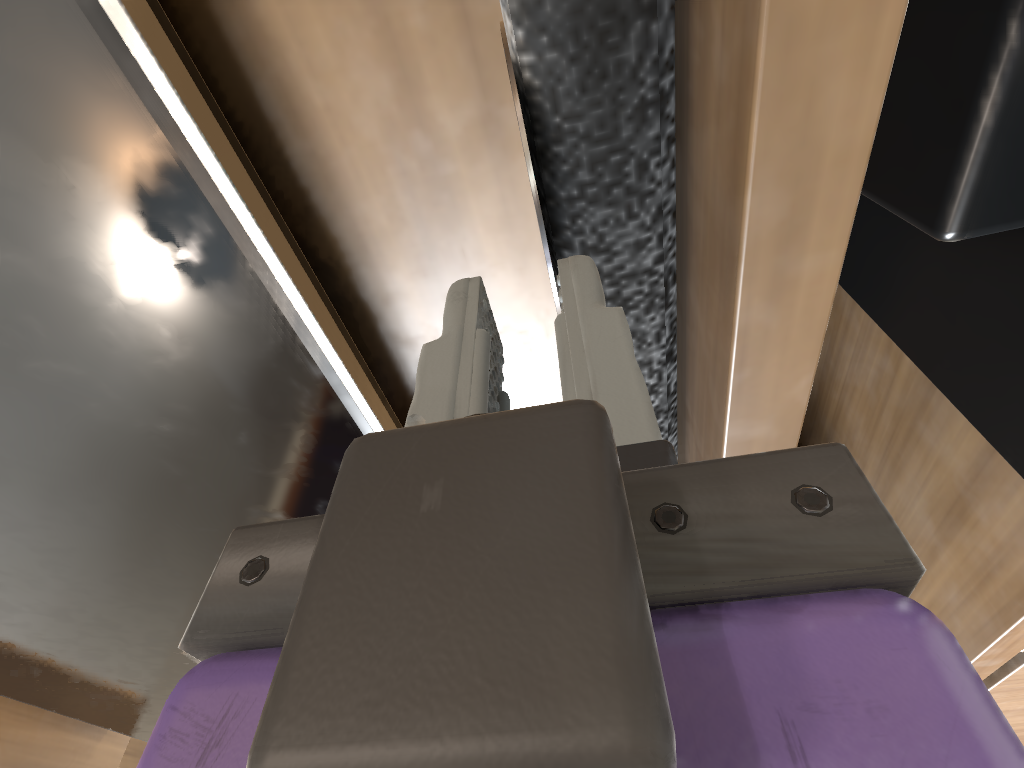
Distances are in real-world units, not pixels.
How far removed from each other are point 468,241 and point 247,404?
193 millimetres

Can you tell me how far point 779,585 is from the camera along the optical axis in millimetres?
58

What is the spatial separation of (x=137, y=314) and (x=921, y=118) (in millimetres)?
416

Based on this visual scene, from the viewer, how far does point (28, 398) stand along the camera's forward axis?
1.126 ft

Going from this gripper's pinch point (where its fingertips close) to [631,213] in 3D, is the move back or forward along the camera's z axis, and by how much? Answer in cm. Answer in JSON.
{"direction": "forward", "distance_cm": 2.6}

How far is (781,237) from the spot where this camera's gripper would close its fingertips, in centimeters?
7.3

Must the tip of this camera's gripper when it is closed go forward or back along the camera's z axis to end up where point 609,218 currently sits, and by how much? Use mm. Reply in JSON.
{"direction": "forward", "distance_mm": 27}

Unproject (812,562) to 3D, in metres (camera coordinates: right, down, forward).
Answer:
(0.035, 0.021, 0.059)

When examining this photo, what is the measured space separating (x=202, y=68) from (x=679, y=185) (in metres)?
0.265

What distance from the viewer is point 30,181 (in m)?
0.246

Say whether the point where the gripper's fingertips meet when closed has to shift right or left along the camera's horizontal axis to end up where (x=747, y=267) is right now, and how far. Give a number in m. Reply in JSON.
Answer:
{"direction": "right", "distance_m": 0.062}

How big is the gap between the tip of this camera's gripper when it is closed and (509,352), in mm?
266

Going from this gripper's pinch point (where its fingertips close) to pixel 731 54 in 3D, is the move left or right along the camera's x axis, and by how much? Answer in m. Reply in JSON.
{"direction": "right", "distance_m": 0.048}

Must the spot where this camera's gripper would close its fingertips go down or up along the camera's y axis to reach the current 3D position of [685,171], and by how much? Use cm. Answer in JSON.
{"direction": "up", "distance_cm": 5.1}

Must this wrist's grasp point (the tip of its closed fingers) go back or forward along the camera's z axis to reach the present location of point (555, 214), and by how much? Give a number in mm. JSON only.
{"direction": "forward", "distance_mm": 31}

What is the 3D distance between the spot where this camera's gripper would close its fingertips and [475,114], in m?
0.196

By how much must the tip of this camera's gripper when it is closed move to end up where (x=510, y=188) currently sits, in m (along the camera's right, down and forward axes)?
(-0.006, -0.102, 0.171)

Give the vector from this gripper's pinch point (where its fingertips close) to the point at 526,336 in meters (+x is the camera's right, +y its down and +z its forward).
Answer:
(0.007, -0.015, 0.255)

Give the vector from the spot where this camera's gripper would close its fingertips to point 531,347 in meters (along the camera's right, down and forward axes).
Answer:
(0.011, -0.006, 0.263)

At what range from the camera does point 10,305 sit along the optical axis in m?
0.293
